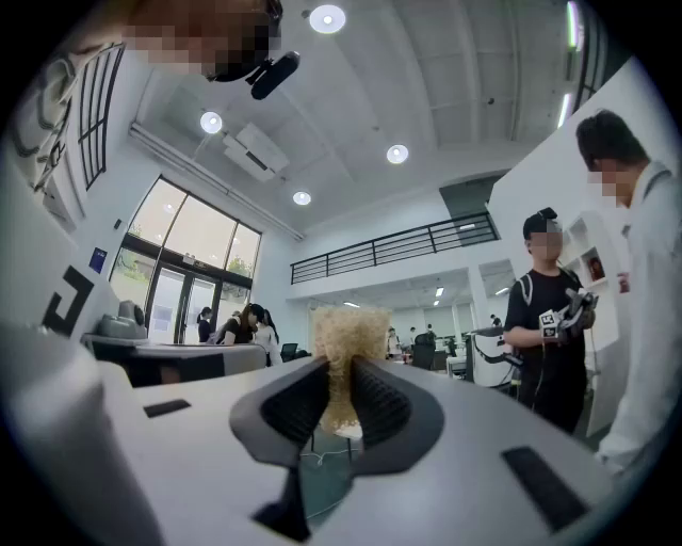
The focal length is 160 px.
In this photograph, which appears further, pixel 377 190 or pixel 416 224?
pixel 377 190

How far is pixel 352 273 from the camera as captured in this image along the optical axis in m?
4.12

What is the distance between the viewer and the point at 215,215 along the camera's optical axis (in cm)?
352.6

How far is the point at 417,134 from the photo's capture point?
3184 millimetres

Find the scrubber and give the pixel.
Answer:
[346,339]

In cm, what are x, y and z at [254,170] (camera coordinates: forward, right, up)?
(333.6, -225.7, 270.9)

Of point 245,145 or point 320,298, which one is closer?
point 245,145

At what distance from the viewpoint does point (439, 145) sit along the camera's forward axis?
3497 millimetres

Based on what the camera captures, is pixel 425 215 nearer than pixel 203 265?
No

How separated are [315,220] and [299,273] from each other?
1907 millimetres

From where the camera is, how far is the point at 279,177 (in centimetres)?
408.7

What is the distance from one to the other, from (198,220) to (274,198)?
238.0 centimetres

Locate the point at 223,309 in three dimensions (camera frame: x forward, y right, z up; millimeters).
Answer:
(3509, -3058, -845)

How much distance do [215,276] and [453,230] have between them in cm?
598.6

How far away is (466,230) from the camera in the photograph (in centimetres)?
320.5

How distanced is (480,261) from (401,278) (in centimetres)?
176.2

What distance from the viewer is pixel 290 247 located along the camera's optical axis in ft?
17.98

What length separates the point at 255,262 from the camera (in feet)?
14.70
